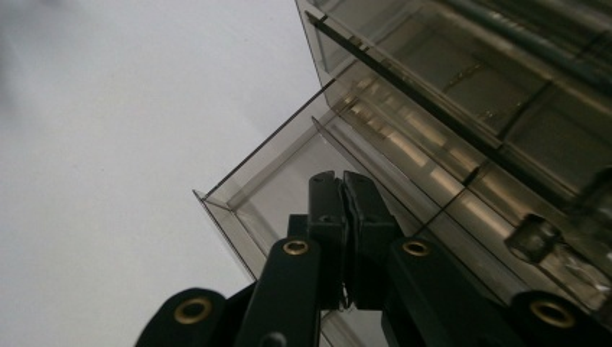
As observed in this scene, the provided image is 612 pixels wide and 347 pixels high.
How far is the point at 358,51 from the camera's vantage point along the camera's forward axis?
0.101 m

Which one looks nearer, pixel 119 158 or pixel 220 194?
pixel 220 194

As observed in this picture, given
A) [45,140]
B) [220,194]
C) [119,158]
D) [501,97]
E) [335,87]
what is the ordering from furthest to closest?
[45,140]
[119,158]
[220,194]
[335,87]
[501,97]

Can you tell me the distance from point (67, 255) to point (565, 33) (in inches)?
9.46

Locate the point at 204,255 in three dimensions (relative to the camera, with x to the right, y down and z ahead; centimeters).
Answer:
(-5.3, 4.3, 16.5)

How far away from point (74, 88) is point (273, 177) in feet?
0.592

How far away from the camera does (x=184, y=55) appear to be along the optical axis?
8.51 inches

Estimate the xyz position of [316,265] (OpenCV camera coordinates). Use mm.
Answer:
(2, 19, 64)

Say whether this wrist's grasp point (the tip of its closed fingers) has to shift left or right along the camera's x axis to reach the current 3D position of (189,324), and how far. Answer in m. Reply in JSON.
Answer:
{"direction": "left", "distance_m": 0.028}

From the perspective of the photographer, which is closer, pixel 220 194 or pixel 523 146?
pixel 523 146

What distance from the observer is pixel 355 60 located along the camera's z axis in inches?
4.11

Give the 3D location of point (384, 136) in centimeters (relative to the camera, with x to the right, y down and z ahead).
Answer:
(4.0, -1.9, 16.1)

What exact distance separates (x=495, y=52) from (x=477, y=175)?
0.157 feet

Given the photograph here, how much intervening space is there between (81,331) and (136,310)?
34 millimetres

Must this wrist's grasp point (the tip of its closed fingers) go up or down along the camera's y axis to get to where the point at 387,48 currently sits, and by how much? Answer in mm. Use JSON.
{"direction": "up", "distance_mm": 42}

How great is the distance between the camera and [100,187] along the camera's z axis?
197mm

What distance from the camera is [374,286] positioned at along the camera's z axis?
0.074 meters

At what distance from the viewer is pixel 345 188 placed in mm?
100

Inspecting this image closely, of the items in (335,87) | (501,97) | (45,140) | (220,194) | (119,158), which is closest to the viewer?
(501,97)

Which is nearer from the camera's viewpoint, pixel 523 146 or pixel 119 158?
pixel 523 146

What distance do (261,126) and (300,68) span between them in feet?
0.140

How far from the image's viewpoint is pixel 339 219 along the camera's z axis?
7.9 cm

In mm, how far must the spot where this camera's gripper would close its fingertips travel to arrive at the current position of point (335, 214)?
32

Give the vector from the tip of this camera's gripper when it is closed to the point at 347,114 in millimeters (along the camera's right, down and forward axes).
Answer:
(13, -38, 56)

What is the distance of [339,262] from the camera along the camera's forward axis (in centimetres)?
7.6

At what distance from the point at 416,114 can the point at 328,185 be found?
36 mm

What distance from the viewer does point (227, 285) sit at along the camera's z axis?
0.514 feet
